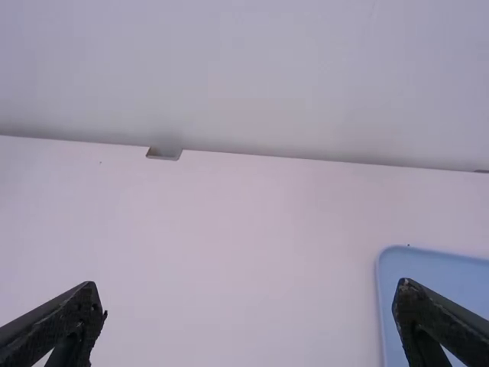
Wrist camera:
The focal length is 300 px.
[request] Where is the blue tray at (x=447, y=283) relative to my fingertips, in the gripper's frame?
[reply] Right by 0.26 m, down by 0.20 m and forward by 0.22 m
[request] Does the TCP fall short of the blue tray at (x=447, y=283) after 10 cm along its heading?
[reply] Yes
